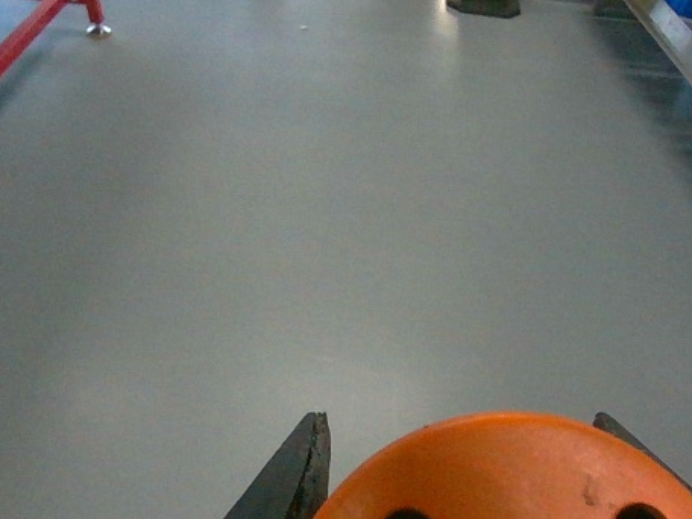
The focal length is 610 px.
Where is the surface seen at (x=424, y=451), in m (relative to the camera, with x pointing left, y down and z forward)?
(-0.008, 0.021, 0.064)

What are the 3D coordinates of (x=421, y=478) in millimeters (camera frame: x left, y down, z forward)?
(-8, 23, 63)

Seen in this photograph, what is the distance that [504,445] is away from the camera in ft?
0.204

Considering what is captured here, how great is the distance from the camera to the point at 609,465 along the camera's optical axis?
65mm

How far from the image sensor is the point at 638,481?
64 mm

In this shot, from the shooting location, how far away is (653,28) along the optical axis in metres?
2.066

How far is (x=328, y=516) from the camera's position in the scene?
0.063m

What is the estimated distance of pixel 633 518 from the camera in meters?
0.065

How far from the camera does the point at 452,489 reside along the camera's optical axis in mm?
62

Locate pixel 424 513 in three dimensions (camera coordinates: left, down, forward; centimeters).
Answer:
(-0.8, 2.7, 6.1)

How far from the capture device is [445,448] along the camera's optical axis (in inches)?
2.49

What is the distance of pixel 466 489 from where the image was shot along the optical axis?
0.061m
